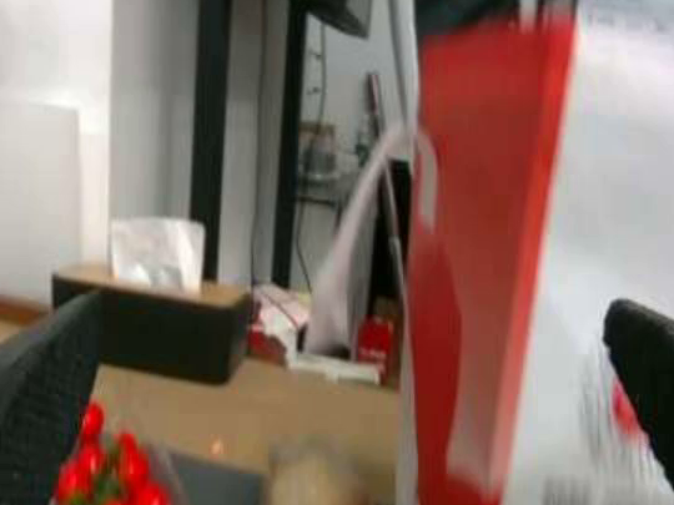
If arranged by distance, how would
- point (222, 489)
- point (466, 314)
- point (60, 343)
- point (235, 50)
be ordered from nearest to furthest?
point (60, 343), point (466, 314), point (222, 489), point (235, 50)

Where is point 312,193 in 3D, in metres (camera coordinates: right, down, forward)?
(-0.081, -0.134, 1.890)

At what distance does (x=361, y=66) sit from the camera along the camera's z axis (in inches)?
108.52

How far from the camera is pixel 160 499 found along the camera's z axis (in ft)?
1.52

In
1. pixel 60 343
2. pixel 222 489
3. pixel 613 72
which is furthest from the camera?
pixel 222 489

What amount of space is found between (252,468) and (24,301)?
454mm

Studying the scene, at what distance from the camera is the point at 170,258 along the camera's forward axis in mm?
757

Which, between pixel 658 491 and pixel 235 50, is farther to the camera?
pixel 235 50

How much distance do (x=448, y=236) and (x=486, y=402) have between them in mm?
66

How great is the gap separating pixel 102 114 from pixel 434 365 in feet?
2.18

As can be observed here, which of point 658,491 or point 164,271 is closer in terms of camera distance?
point 658,491

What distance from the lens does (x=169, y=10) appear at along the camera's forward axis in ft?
3.05

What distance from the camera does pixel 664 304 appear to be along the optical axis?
223 millimetres

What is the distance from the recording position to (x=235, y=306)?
2.417 feet

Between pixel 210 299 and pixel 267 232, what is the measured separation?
703 mm

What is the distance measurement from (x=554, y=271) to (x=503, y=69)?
0.196 feet

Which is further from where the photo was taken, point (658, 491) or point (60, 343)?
point (658, 491)

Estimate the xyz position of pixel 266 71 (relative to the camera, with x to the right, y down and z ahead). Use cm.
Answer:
(-14.9, -27.8, 125.0)

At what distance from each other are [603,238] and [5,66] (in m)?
0.85

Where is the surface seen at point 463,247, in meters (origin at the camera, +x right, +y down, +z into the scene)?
(0.054, -0.001, 0.264)

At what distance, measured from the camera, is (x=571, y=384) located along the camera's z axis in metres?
0.23

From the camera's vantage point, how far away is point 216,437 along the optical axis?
626 millimetres

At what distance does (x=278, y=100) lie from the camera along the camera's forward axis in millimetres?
1368
